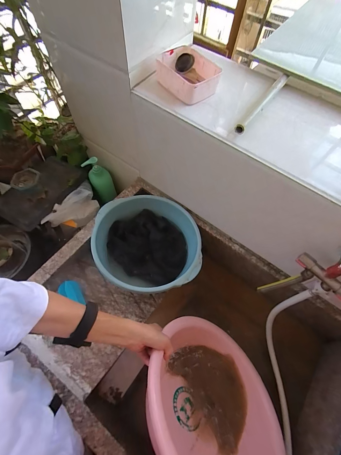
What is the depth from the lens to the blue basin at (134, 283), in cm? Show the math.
Edge pixels: (90, 243), (201, 243)
Actual span across the line of sight ≈ 33.3 cm
Span in the image = 201 - 90 = 111 px
Focal length ≈ 220 px
Distance from the camera = focal length * actual span / span in the image = 220 * 33.3 / 111 = 66.0 cm
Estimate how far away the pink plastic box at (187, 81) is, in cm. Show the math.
Edge pixels: (159, 55), (213, 94)
Actual span across the line of sight ≈ 14.3 cm
Span in the image = sqrt((213 - 159)^2 + (94 - 55)^2) = 67 px
Distance from the camera = focal length * actual span / span in the image = 220 * 14.3 / 67 = 47.0 cm
